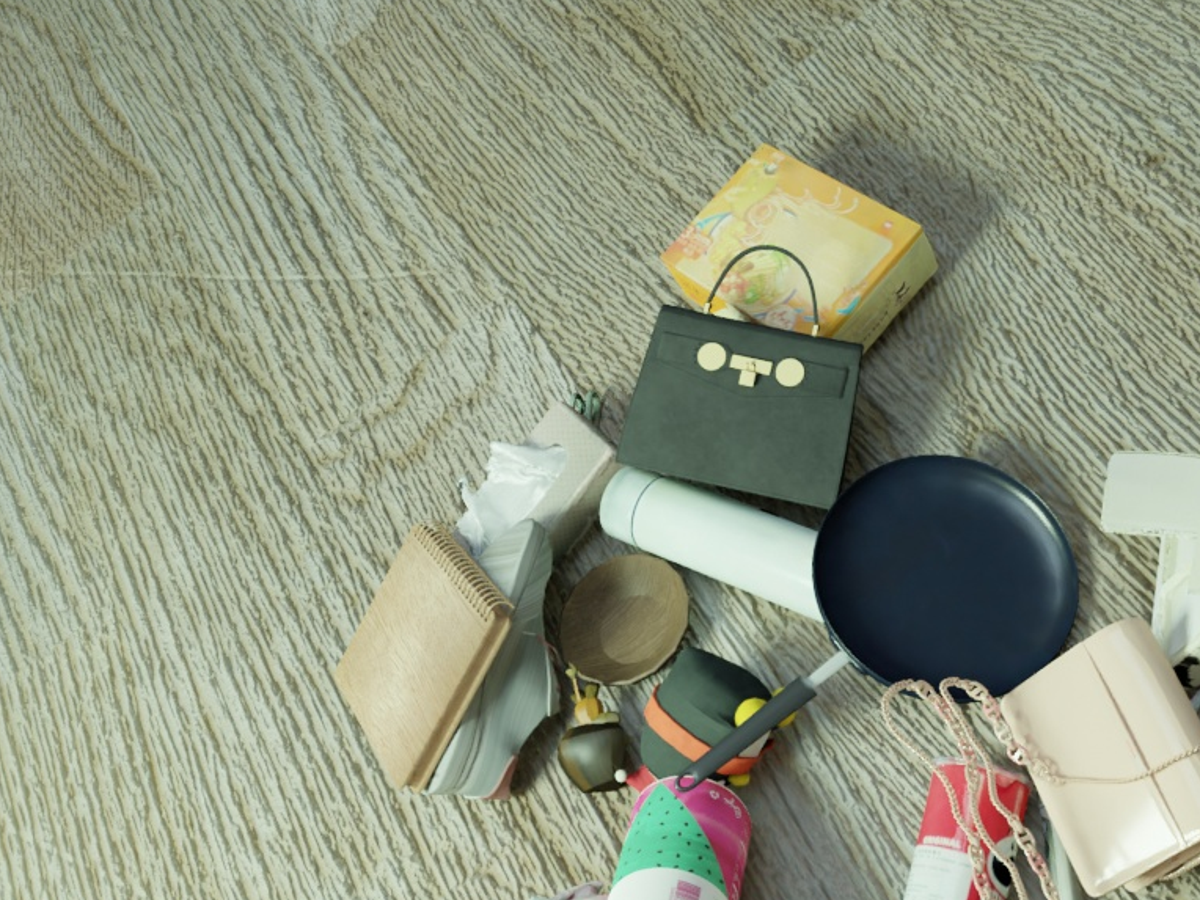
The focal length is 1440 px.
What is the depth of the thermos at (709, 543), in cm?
116.6
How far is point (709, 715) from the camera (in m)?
1.038
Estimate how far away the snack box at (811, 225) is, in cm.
125.6
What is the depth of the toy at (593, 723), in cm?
113.9
